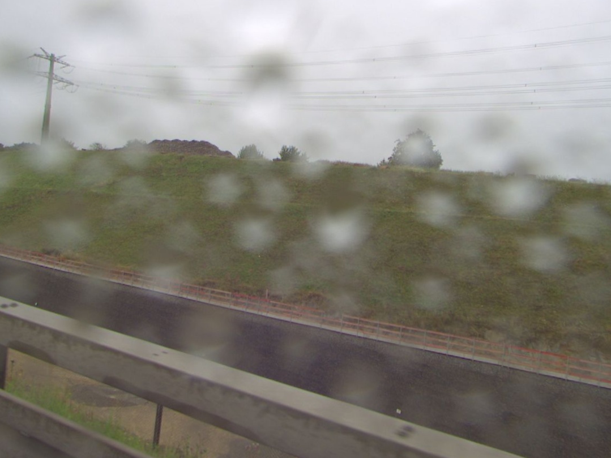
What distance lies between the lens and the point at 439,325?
43829 mm

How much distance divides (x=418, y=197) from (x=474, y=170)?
7.95 m

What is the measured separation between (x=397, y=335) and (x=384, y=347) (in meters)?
2.95

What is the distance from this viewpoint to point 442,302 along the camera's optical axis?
46.2m

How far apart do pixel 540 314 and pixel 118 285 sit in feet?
138

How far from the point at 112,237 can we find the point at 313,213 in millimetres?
28279

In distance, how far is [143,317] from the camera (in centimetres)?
5726

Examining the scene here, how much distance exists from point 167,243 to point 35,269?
61.0 ft

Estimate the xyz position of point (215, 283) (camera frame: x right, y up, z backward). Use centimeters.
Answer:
(-935, -545, -5711)

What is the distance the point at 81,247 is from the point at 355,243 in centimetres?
3887

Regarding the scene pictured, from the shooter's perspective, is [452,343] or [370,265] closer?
[452,343]

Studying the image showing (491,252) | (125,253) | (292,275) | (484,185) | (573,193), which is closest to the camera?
(491,252)

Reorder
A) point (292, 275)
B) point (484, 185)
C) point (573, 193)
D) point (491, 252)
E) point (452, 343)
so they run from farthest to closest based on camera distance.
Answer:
point (484, 185)
point (573, 193)
point (292, 275)
point (491, 252)
point (452, 343)

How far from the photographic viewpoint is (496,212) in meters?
58.9

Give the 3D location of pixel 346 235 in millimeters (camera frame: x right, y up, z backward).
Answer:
(4188, -627, -58927)

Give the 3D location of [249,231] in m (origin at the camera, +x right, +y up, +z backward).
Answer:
(-6.60, -0.27, -64.91)

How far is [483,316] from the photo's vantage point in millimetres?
43472

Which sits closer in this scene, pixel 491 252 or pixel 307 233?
pixel 491 252

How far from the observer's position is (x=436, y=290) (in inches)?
1877

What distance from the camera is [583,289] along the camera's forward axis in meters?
43.9

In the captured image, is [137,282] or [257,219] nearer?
[137,282]

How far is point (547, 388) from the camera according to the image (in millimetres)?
36467

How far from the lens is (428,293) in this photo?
156ft
